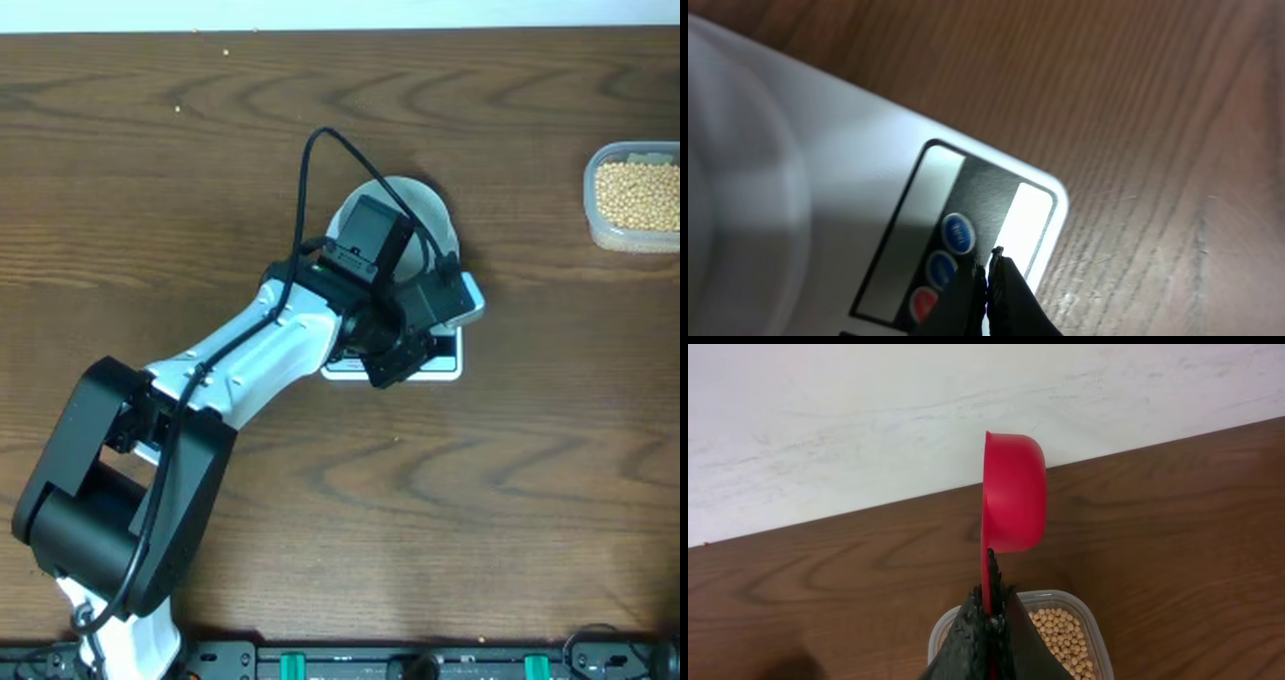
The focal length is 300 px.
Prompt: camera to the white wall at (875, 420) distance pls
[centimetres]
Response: 37.4cm.

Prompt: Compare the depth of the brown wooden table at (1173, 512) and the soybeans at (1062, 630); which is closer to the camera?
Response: The closer one is the soybeans.

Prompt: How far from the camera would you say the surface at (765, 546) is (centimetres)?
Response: About 47.7cm.

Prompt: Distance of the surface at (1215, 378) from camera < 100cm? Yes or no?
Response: Yes

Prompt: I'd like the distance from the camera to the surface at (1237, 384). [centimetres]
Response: 42.8cm, roughly.

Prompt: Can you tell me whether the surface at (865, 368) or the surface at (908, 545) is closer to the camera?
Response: The surface at (865, 368) sits closer.

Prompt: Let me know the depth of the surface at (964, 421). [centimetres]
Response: I'd estimate 39.8cm.

